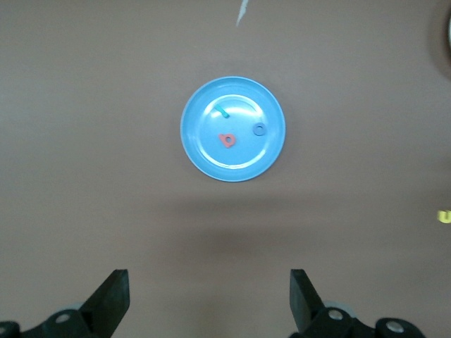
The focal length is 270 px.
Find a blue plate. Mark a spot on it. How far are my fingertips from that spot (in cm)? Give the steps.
Where the fingertips would meet: at (210, 275), depth: about 16.4 cm
Blue plate: at (204, 158), depth: about 53.7 cm
Forward = object depth - fingertip depth = 53.7 - 16.4 = 37.3 cm
Right of the fingertips: about -3.6 cm
Down from the fingertips: about -8.8 cm
Total distance = sqrt(forward^2 + right^2 + down^2) = sqrt(37.3^2 + (-3.6)^2 + (-8.8)^2) = 38.5 cm
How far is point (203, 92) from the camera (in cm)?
51.6
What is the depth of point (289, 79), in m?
0.521
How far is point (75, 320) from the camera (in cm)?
10.2
